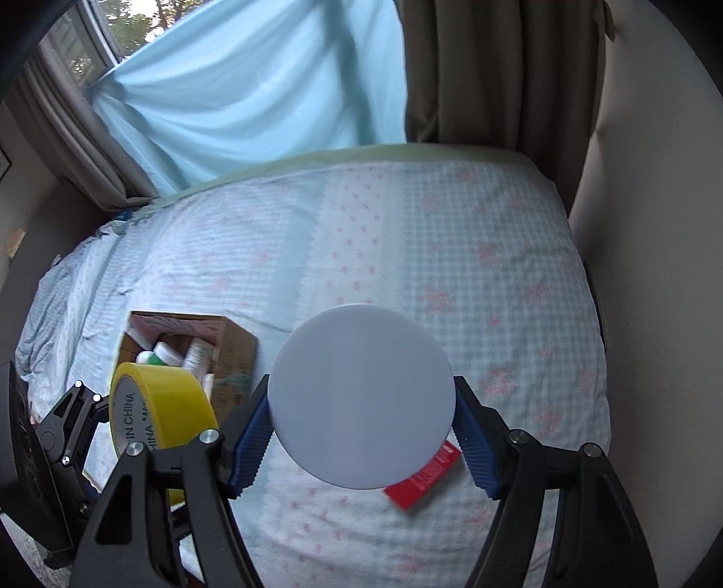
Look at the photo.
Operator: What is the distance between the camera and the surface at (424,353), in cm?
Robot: Approximately 9.3 cm.
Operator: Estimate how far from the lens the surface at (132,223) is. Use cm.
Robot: Approximately 83.6 cm.
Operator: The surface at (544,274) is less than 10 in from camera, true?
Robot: No.
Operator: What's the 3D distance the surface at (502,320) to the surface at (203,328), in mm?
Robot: Approximately 484 mm.
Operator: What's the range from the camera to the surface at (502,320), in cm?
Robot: Approximately 37.5 cm.
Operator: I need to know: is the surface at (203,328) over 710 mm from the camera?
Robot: No.
